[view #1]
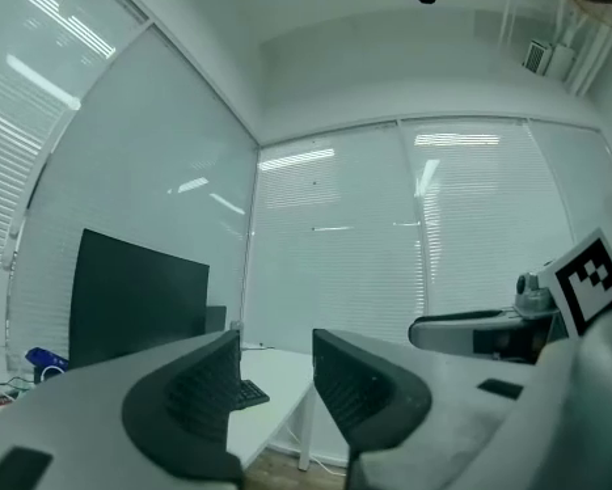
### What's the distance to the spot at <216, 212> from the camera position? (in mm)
1093 millimetres

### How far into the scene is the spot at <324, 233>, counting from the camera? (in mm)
1292 millimetres

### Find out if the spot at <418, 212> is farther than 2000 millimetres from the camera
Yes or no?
No

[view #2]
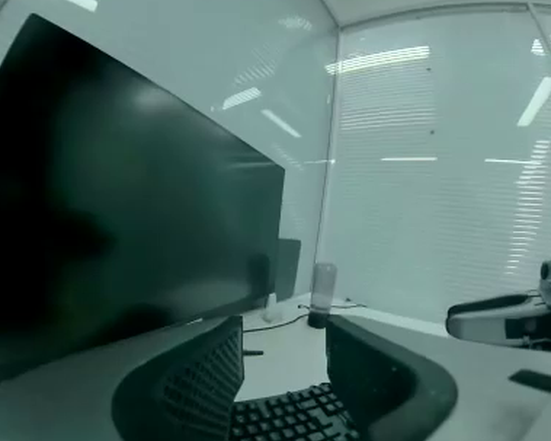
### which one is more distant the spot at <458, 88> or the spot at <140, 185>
The spot at <458, 88>

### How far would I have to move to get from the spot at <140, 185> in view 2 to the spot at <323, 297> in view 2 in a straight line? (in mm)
566 millimetres

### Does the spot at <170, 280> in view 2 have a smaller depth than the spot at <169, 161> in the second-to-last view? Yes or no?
Yes

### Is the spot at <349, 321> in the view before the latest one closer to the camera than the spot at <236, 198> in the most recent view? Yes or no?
No

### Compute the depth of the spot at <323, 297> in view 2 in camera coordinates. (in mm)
634 millimetres

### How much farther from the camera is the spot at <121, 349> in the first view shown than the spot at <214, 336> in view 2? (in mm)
297 millimetres

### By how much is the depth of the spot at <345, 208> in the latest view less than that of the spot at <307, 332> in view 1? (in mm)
167 millimetres

